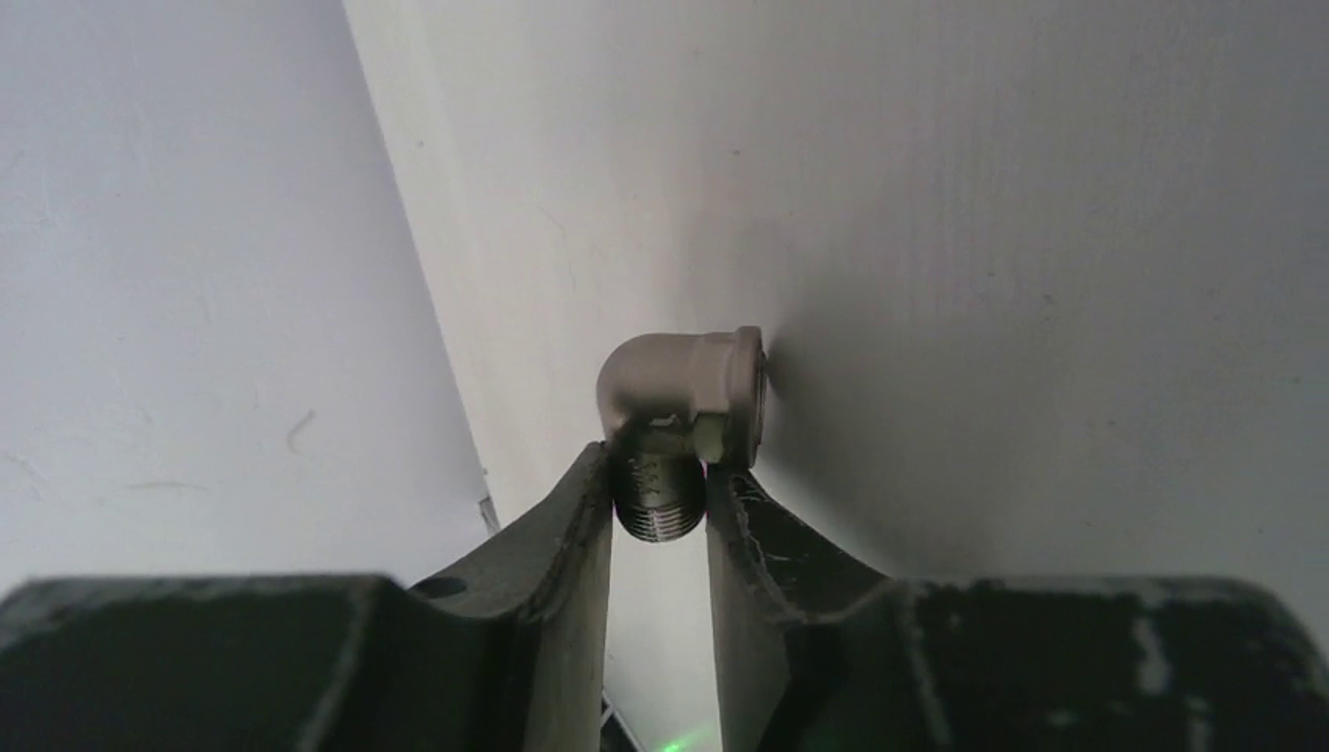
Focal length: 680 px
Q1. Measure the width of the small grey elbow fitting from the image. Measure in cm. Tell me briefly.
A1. The small grey elbow fitting measures 3.0 cm across.

